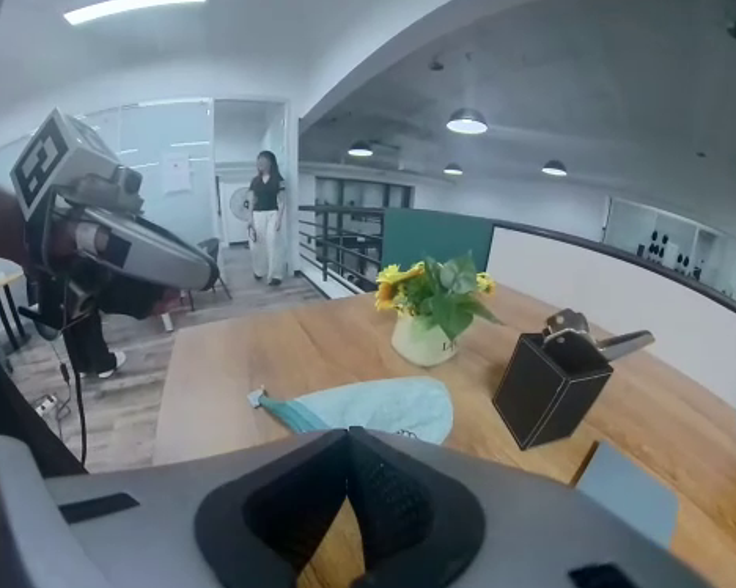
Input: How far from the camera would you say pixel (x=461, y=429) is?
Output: 26.3 centimetres
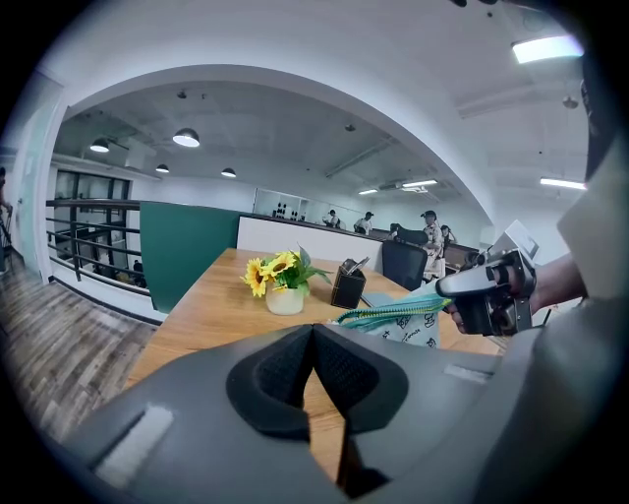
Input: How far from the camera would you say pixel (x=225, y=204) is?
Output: 446.0 centimetres
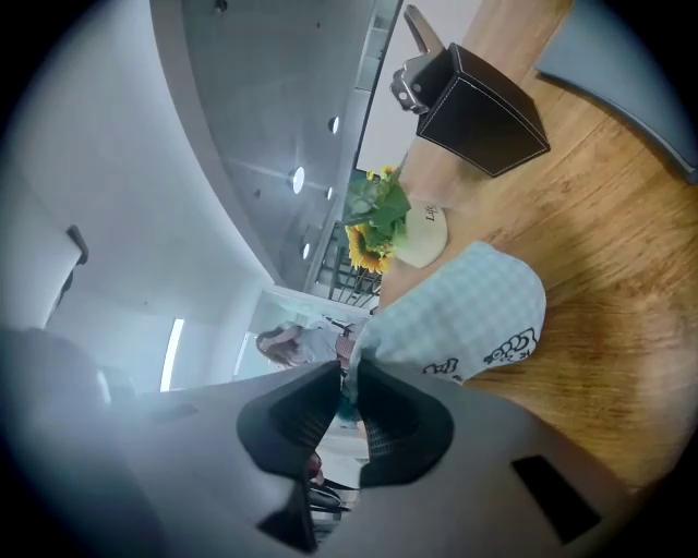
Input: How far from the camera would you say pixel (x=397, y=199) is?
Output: 17.7 centimetres
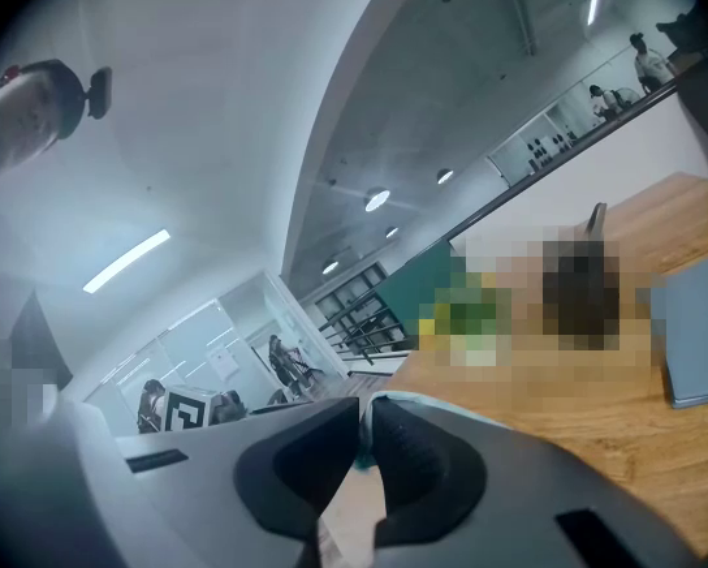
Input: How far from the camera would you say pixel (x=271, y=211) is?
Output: 233.9 centimetres
